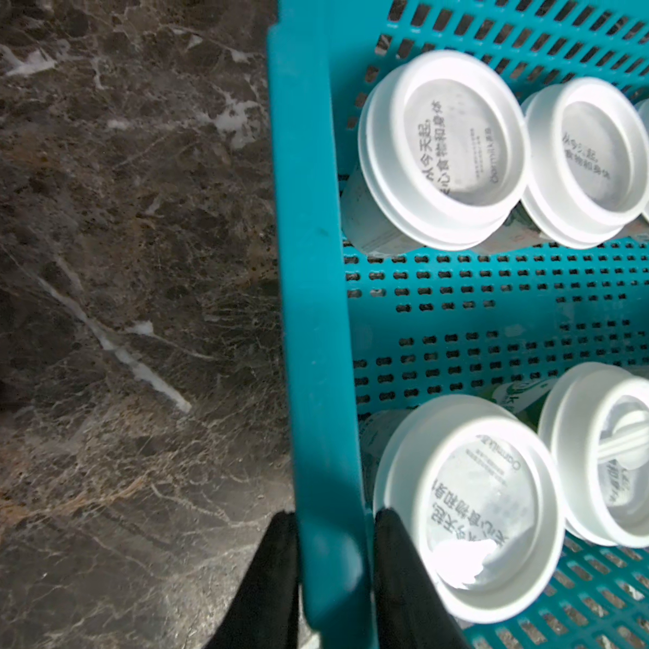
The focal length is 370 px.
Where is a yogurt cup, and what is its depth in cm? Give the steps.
Location: (436, 183)
Edge pixels: (358, 140), (526, 180)
Apparent size = √((526 − 358)² + (180 − 140)²) = 173 px
True size ≈ 6.8 cm
Depth = focal length × true size / apparent size = 370 × 6.8 / 173 = 14.5 cm
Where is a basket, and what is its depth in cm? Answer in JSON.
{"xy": [426, 323], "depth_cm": 21.2}
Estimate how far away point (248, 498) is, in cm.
17.9
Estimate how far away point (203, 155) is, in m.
0.189
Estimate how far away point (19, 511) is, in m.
0.151
